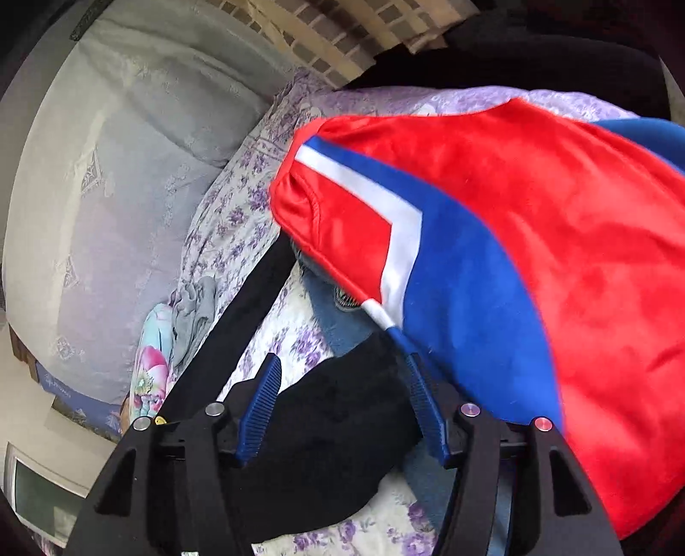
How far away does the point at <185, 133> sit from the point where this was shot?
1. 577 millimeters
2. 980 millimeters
1
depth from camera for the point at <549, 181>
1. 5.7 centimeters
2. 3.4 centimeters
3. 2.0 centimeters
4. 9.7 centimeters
4
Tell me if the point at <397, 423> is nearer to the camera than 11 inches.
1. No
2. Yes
2
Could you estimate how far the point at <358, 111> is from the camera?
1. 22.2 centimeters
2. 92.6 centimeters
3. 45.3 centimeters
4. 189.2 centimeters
3
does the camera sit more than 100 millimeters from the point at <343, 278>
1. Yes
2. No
1
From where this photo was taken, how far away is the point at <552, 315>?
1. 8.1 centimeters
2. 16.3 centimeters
1
